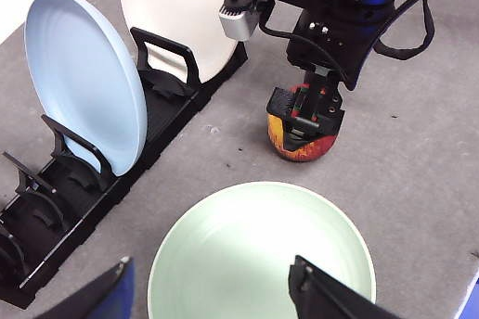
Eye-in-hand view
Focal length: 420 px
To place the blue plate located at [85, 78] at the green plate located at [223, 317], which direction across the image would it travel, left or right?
Right.

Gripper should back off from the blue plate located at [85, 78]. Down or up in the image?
Down.

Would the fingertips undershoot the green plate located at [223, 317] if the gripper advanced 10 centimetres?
Yes.

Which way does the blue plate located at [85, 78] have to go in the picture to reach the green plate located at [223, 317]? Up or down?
Down.

